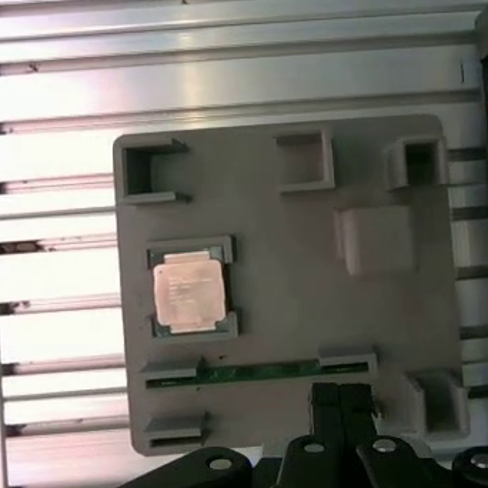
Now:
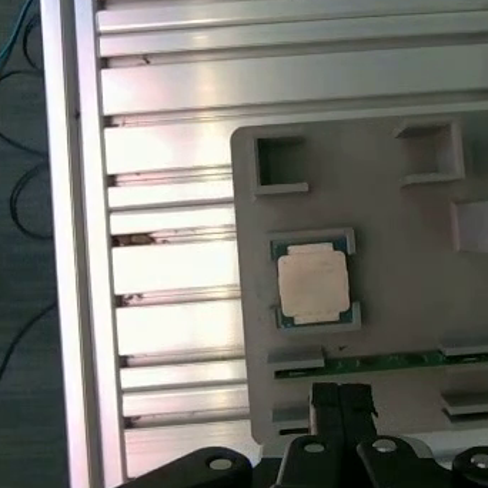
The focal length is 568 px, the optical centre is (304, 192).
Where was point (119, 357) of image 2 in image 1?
[1, 365]
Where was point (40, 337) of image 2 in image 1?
hidden
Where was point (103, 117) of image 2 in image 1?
out of view
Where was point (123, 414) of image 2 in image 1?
[5, 423]
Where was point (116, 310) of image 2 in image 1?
out of view
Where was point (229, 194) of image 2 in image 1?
[112, 202]
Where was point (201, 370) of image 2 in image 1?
[84, 378]
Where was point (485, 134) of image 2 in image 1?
[368, 142]
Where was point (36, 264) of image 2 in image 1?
hidden
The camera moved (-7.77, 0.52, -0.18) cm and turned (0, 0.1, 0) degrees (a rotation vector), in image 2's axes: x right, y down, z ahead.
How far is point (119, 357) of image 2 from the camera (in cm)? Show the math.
Match in image 1: (1, 365)
Lens distortion: small
Corrected for the turn = (1, 365) rotated by (0, -0.1, 0) degrees = (0, 365)
Shift in x = 0 - 119 = -119 px
Pixels from centre = 0 - 304 = -304 px
Depth = (focal length * move right - pixels from centre * move ahead) / shift = (568 * (-7.77) - (-304) * (-0.18)) / (-119) = (-4413.36 - 54.72) / (-119) = -4468.08 / (-119) = 37.5 cm
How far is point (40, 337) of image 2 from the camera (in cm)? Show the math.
Match in image 1: hidden, so can't triangulate
Depth ≈ 118.2 cm
